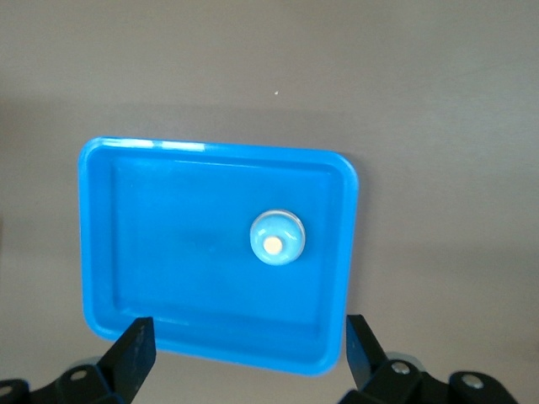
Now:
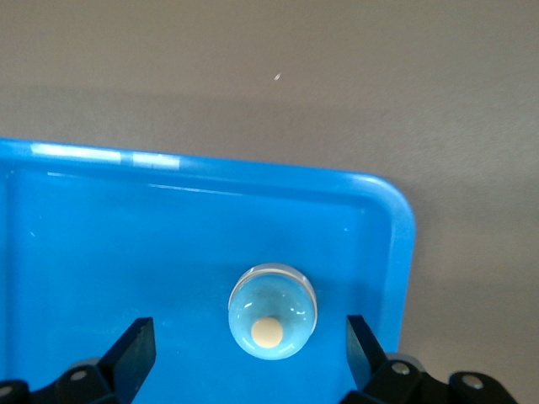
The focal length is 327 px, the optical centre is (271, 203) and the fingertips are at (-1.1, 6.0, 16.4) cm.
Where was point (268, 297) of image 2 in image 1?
[273, 226]
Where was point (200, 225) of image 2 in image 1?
[231, 186]
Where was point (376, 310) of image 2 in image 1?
[337, 235]
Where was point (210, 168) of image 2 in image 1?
[237, 150]
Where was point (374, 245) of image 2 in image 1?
[336, 195]
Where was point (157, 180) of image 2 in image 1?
[203, 159]
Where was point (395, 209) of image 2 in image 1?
[346, 172]
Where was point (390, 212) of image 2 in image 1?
[343, 174]
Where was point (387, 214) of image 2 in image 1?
[341, 175]
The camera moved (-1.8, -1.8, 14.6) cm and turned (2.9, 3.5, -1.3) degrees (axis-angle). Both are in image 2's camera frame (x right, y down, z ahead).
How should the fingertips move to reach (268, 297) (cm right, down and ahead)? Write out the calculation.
Match in image 1: (273, 226)
Lens distortion: small
Corrected for the turn = (273, 226) rotated by (-2.9, -3.5, 1.3) degrees = (252, 243)
Shift in y = 243 - 297 = -54 px
Pixels from centre = 243 - 203 = 40 px
Depth = (focal length * move down - pixels from centre * move ahead) / shift = (327 * (-1.8) - 40 * 14.6) / (-54) = (-588.6 - 584) / (-54) = -1172.6 / (-54) = 21.7 cm
Right of the camera = (x - centre x) * depth / focal length = (268 - 271) * 21.7 / 327 = -0.2 cm
Down from the camera = (y - centre y) * depth / focal length = (297 - 203) * 21.7 / 327 = 6.2 cm
From the fingertips = (right, down, depth) - fingertips = (-0.2, 6.2, 21.7) - (-1.1, 6.0, 16.4) = (0.9, 0.2, 5.3) cm
Is that point where the fingertips would close? no
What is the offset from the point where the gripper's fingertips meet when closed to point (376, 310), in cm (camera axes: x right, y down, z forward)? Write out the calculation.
Match in image 1: (337, 235)
Lens distortion: small
Corrected for the turn = (337, 235) rotated by (-2.9, -3.5, 1.3) degrees = (316, 253)
Shift in x = 316 - 376 = -60 px
Pixels from centre = 316 - 271 = 45 px
Depth = (focal length * move right - pixels from centre * move ahead) / shift = (327 * (-1.8) - 45 * 14.6) / (-60) = (-588.6 - 657) / (-60) = -1245.6 / (-60) = 20.8 cm
Right of the camera ~ 6.8 cm
Down from the camera ~ 6.9 cm
From the fingertips = (right, down, depth) - fingertips = (6.8, 6.9, 20.8) - (-1.1, 6.0, 16.4) = (7.9, 0.9, 4.4) cm
Is that point where the fingertips would close? no
